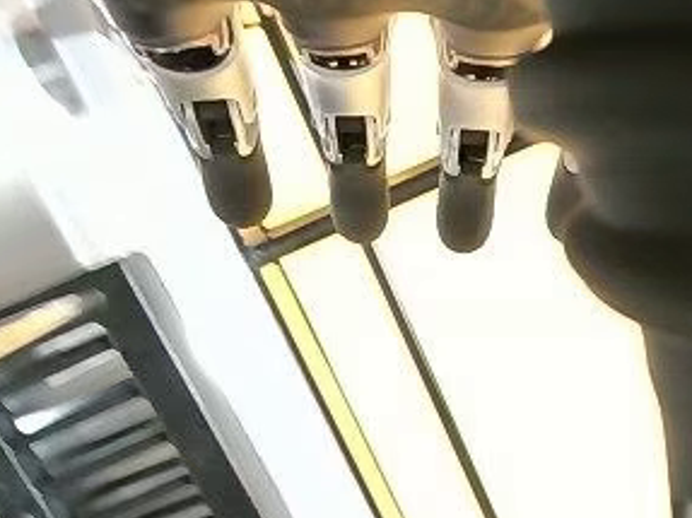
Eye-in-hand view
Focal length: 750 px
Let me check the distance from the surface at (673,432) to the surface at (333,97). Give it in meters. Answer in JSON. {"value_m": 0.114}
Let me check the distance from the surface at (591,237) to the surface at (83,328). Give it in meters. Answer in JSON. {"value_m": 0.276}
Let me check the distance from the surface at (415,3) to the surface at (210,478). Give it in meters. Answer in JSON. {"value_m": 0.267}
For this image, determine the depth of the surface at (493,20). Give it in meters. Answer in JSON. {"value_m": 0.101}
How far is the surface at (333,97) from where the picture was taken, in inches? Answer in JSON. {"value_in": 6.4}
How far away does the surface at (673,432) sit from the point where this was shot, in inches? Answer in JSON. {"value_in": 2.6}
